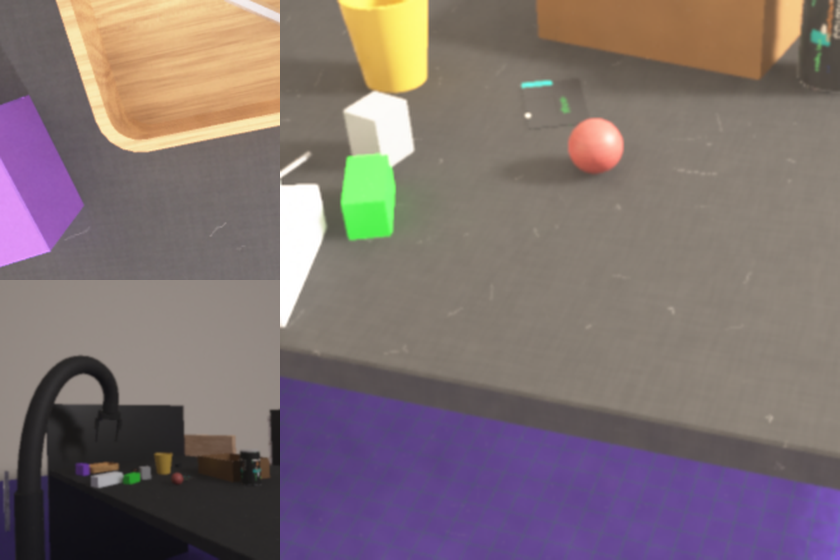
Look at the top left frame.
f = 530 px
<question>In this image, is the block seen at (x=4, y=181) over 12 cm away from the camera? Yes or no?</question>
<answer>yes</answer>
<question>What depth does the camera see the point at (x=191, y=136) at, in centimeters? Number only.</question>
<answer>23.9</answer>
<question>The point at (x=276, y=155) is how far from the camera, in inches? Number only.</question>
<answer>10.3</answer>
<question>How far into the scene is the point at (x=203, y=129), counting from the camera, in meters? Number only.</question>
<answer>0.237</answer>
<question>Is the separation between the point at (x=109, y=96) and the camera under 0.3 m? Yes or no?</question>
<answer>yes</answer>
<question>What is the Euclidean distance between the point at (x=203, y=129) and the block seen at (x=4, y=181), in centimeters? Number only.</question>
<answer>8.8</answer>
